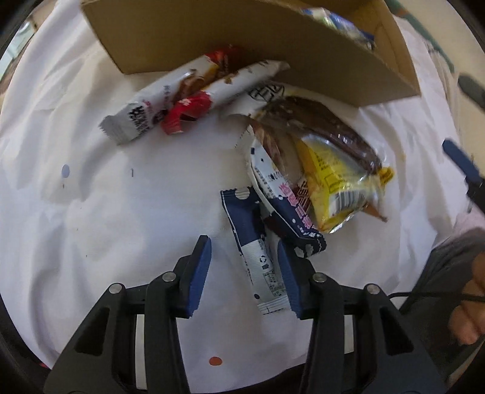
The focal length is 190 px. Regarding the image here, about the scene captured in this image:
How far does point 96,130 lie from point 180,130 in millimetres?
75

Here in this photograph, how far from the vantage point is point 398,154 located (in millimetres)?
178

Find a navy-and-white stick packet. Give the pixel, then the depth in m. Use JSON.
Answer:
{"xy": [258, 251], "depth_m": 0.107}

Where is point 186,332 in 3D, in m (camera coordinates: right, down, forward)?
(-0.040, 0.096, 0.100)

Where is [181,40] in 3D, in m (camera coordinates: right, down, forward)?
(-0.041, -0.101, 0.087)

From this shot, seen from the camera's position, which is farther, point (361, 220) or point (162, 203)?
point (361, 220)

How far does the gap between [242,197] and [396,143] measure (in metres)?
0.223

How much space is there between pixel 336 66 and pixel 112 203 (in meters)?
0.193

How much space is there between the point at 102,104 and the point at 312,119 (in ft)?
0.520

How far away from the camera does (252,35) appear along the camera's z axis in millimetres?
86

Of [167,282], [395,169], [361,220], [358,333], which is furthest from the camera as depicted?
[395,169]

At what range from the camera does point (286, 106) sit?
11.3cm

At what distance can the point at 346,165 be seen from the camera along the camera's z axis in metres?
0.102

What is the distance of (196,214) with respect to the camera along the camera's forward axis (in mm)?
116

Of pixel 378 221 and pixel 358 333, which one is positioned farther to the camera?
pixel 378 221

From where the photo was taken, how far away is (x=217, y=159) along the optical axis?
0.124 m

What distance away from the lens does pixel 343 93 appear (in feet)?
0.505

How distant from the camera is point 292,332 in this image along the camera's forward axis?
11.8 centimetres
